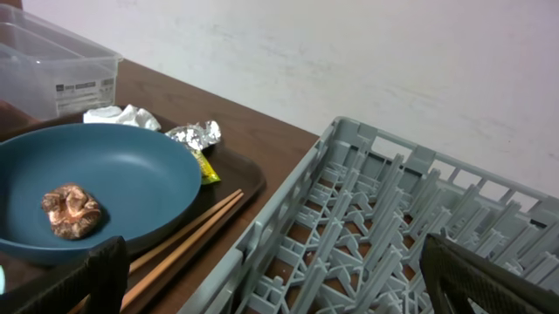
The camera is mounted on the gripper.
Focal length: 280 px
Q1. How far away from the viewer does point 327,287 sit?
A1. 27.7 centimetres

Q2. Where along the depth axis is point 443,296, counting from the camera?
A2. 8.4 centimetres

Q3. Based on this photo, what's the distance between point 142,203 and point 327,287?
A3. 22.1 centimetres

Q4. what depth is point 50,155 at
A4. 31.9 centimetres

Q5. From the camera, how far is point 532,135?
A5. 49.3 centimetres

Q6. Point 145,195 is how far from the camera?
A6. 33.2 centimetres

